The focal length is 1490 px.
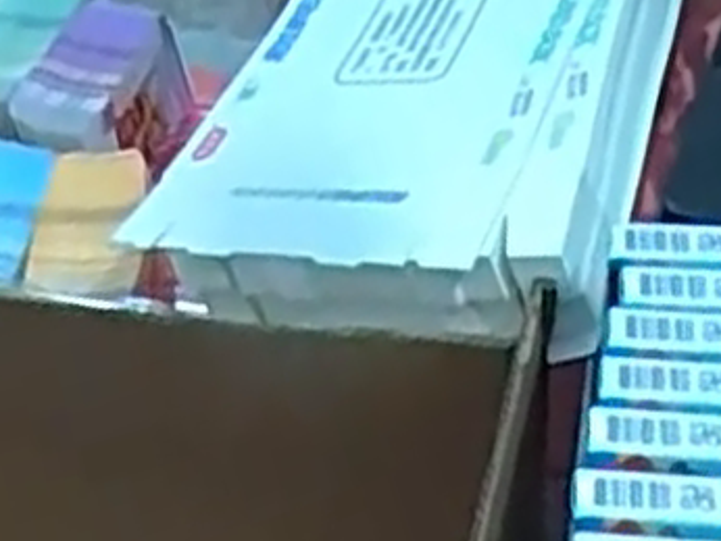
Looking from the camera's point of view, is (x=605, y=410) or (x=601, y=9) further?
(x=601, y=9)

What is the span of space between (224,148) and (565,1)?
0.185 metres

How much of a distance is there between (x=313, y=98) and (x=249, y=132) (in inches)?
1.44

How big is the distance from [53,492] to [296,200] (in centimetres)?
24.6

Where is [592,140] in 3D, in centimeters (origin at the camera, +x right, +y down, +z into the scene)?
(10.4, -5.9, 66.6)

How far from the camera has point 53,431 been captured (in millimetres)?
758

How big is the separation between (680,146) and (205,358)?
0.249 metres

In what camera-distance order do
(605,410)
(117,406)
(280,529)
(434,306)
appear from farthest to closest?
(280,529)
(117,406)
(434,306)
(605,410)

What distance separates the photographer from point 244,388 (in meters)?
0.680

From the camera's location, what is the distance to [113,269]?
0.792 meters

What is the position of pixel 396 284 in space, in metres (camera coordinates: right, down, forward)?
(0.016, 0.006, 0.636)

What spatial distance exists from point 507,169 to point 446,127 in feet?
0.151

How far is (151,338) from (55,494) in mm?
198

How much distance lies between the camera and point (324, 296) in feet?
2.179

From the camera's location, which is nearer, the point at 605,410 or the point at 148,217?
the point at 605,410

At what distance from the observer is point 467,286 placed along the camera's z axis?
0.622m

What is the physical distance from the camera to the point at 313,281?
659mm

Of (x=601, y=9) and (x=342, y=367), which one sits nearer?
(x=342, y=367)

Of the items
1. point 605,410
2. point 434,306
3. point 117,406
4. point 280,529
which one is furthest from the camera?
point 280,529

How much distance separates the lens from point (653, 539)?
1.585 feet

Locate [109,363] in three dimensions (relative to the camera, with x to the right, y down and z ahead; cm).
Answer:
(-11.4, 4.2, 68.0)

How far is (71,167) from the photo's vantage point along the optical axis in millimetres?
836

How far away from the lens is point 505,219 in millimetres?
632
